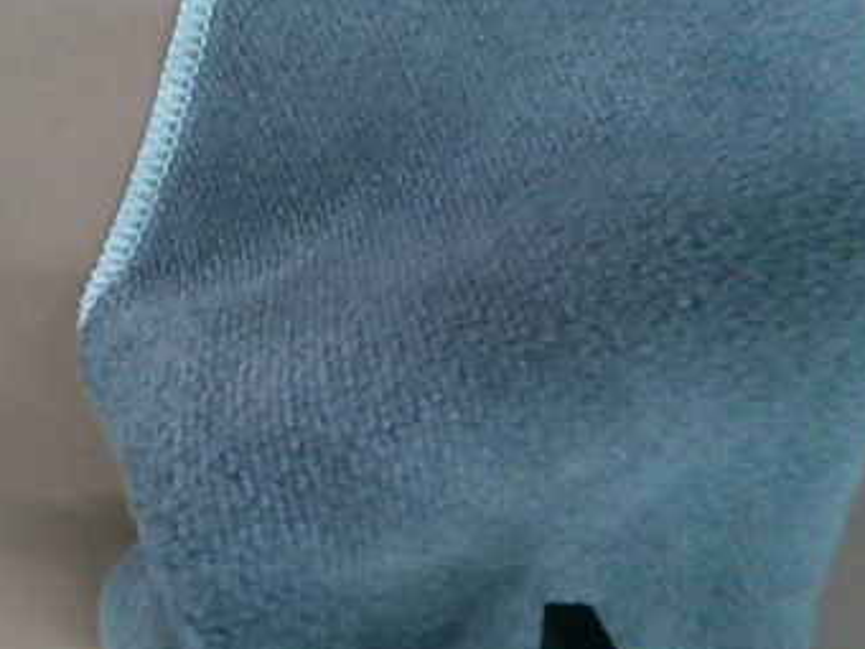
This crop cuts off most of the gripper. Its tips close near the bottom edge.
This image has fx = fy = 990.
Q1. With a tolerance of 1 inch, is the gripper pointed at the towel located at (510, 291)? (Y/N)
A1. N

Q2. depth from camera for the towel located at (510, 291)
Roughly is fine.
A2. 6 inches

